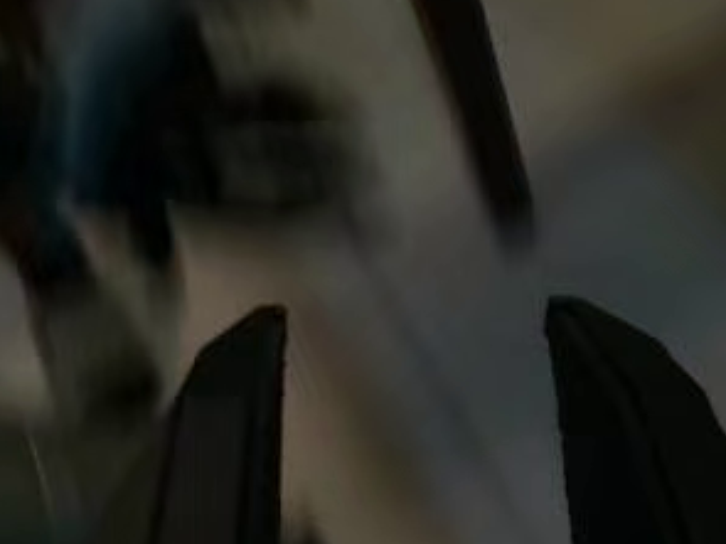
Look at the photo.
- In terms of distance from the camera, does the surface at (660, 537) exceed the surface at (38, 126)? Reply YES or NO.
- NO
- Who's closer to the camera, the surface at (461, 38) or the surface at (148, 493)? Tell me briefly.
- The surface at (148, 493) is closest.
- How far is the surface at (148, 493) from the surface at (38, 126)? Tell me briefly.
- 24.5 centimetres or so.
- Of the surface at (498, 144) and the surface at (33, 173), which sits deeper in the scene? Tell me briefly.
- The surface at (498, 144) is further away.
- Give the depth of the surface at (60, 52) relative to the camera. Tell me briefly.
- Approximately 29.4 centimetres.
